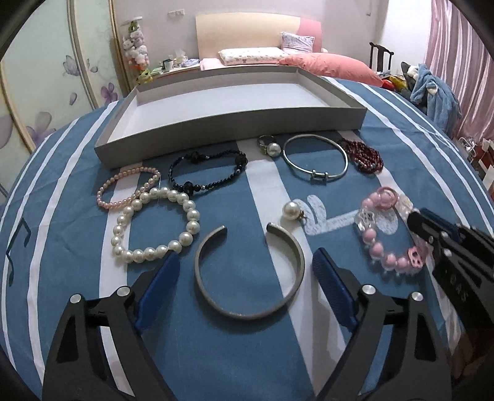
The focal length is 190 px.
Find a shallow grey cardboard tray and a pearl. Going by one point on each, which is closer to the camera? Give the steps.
Shallow grey cardboard tray: pixel (139, 146), depth ≈ 16.0 cm
Pearl: pixel (292, 210), depth ≈ 12.9 cm
Comparison: 12.9 < 16.0
Answer: pearl
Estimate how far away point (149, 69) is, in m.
1.527
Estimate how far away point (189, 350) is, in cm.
8.1
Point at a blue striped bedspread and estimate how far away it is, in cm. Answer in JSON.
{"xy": [210, 357], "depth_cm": 7.9}
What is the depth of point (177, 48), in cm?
145.9
